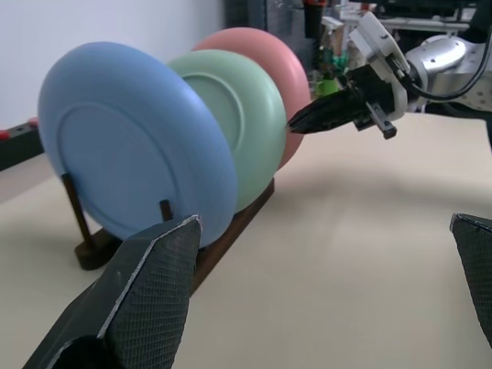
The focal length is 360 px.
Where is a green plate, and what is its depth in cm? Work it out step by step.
Location: (239, 92)
Opposite edges: (211, 50), (270, 179)
Apparent size = √((270 - 211)² + (179 - 50)²) = 142 px
Physical size ≈ 13.8 cm
Depth = focal length × physical size / apparent size = 360 × 13.8 / 142 = 35.0 cm
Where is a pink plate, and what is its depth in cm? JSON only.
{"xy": [253, 43], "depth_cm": 39.0}
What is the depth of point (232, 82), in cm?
33.7
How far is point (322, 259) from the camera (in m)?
0.361
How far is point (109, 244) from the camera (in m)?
0.350
